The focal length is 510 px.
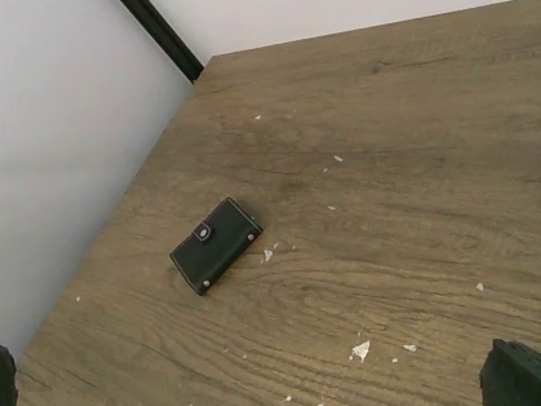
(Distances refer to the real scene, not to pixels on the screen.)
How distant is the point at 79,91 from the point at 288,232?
47.2 cm

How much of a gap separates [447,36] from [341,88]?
0.465ft

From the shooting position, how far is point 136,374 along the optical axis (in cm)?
56.5

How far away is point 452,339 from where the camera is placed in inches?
16.04

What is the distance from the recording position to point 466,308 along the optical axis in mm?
416

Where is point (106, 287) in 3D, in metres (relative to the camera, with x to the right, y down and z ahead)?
(-0.228, 0.117, 0.691)

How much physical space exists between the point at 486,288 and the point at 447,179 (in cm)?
12.4

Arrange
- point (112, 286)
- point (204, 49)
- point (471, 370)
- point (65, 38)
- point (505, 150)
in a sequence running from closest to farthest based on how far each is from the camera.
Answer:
point (471, 370), point (505, 150), point (112, 286), point (65, 38), point (204, 49)

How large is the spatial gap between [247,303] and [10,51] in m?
0.531

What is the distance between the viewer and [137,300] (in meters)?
0.640

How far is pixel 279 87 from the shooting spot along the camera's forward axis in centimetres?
75.4

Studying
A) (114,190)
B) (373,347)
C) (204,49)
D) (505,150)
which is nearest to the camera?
(373,347)

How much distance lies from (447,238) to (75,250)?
617 mm

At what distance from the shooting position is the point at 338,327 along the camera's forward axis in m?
0.467

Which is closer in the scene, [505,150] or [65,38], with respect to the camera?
[505,150]

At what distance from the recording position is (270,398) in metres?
0.461

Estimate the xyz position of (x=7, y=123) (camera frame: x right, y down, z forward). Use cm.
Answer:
(-39.8, -12.0, 73.3)

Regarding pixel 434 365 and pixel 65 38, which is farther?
pixel 65 38

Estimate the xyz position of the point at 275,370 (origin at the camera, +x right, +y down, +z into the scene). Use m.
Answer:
(0.004, 0.156, 0.475)

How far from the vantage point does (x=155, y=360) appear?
0.563 meters

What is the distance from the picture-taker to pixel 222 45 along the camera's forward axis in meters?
0.913

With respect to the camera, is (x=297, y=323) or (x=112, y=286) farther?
(x=112, y=286)

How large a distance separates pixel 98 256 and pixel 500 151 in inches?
21.97
